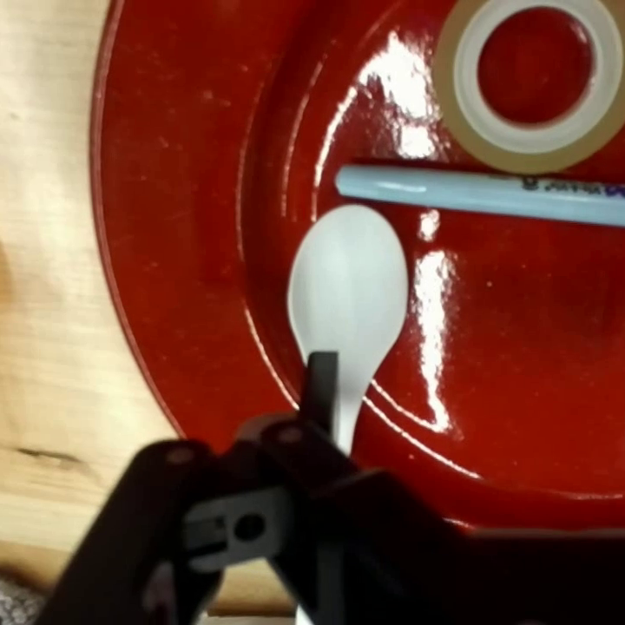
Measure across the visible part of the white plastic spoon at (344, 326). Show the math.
Actual size: about 3.2 cm
Endpoints: (288, 310), (395, 341)
Size in pixels = sqrt((395 - 288)^2 + (341 - 310)^2) = 111 px
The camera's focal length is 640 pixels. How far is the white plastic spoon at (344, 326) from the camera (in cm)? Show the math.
Distance = focal length * actual size / size in pixels = 640 * 3.2 / 111 = 18.5 cm
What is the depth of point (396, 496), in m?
0.093
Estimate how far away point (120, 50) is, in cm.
14.4
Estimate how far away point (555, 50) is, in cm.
14.7
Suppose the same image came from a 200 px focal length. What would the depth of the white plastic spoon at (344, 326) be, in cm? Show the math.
Distance = focal length * actual size / size in pixels = 200 * 3.2 / 111 = 5.8 cm
